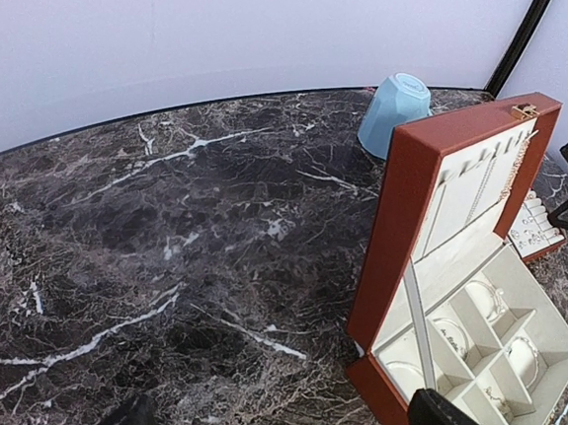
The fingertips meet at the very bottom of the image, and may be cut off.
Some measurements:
- sideways offset the box seen at column 452, row 317 vs gripper
(in millimetres) Roughly is fine. Digits only. Positive means right.
= +190
- 400 mm forward along the gripper axis — would that still leave it short of the box seen at column 452, row 317? Write 1 for yes and 0 for no.
= 0
